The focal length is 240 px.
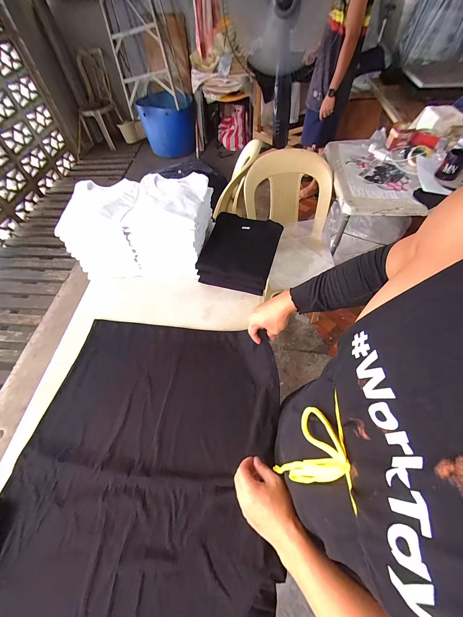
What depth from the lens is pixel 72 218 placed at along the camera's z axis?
0.684 m

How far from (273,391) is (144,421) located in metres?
0.328

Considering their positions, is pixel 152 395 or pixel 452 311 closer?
pixel 452 311

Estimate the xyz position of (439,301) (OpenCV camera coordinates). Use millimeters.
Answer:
(152, -5, 177)

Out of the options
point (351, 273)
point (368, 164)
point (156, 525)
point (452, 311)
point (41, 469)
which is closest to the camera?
point (452, 311)

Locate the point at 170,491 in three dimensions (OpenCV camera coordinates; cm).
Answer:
(-13.0, 39.0, 51.6)

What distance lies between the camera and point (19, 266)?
2197 millimetres

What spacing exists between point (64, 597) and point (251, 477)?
396 mm

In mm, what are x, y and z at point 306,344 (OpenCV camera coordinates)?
(475, 229, 1528)

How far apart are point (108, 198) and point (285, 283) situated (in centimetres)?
82.3

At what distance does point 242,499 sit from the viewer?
41.3cm

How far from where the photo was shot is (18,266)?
2.199 meters

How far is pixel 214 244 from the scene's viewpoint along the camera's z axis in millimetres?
785

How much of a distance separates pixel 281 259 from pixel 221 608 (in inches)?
48.91

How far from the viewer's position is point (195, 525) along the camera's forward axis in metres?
0.484

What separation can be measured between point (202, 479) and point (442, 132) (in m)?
1.904

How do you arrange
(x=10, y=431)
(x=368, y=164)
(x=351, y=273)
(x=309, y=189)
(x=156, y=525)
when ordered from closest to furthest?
(x=351, y=273)
(x=156, y=525)
(x=368, y=164)
(x=10, y=431)
(x=309, y=189)

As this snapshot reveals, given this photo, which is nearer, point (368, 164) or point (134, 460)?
point (134, 460)

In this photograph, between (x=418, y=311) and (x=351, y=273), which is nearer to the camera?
(x=418, y=311)

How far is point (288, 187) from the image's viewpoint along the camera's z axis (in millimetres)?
1328

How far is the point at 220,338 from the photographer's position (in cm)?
70.0

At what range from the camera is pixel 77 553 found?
1.514ft

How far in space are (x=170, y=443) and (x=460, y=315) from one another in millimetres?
580
